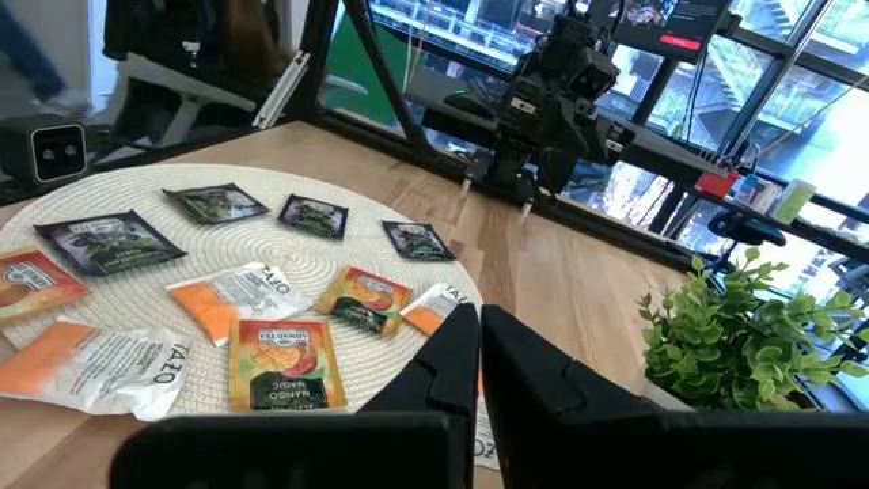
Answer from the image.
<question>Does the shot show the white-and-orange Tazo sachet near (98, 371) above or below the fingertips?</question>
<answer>Below</answer>
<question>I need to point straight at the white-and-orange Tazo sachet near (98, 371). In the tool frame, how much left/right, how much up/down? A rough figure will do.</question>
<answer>Left by 7 in, down by 3 in</answer>
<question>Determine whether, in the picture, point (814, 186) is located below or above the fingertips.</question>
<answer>Above</answer>
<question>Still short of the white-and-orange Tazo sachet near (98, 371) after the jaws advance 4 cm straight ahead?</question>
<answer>Yes</answer>
